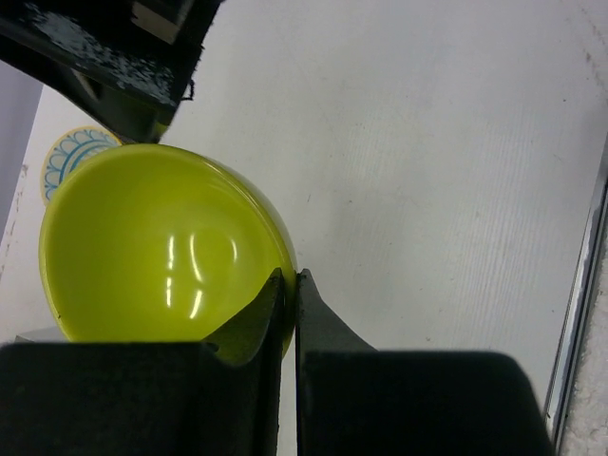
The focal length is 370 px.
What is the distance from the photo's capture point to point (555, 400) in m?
0.343

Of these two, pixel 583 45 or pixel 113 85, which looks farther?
pixel 583 45

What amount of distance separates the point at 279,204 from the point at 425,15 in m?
0.262

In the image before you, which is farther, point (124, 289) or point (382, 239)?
point (382, 239)

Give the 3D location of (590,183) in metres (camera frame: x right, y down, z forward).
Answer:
(0.268, -0.045, 0.350)

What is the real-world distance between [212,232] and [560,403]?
0.361m

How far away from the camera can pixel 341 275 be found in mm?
401

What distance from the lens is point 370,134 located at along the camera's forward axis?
40.5cm

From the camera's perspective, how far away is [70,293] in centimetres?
15.8

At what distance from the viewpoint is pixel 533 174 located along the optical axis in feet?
1.191

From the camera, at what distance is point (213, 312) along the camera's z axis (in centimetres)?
18.0

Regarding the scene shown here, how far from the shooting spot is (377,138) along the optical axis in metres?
0.403

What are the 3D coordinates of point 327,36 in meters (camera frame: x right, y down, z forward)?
(0.020, -0.225, 0.427)

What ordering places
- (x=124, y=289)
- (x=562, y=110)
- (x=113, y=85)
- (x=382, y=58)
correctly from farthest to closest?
1. (x=382, y=58)
2. (x=562, y=110)
3. (x=124, y=289)
4. (x=113, y=85)

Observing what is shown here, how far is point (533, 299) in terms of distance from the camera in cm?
35.5

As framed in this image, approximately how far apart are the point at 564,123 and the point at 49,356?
1.448 feet

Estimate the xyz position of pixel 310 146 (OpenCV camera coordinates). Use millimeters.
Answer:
(0, -96, 421)

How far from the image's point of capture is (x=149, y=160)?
0.495ft

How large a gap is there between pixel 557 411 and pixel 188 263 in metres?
0.364

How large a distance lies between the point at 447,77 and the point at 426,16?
0.075 meters

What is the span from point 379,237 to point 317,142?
12.8cm

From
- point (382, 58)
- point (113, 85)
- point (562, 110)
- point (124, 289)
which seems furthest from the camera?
point (382, 58)

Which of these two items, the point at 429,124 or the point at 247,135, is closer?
the point at 429,124
